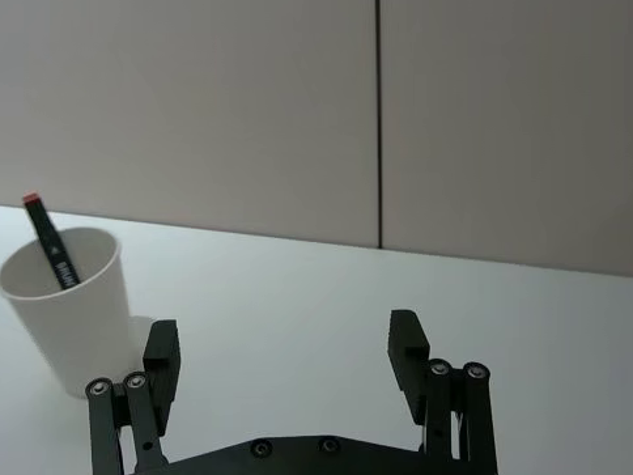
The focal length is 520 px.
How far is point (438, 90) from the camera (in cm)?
43.4
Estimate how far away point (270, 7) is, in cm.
44.8
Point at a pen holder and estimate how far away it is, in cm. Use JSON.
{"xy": [79, 326], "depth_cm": 36.2}
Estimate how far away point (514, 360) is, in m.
0.399
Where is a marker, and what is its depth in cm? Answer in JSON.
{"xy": [52, 245], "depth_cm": 38.5}
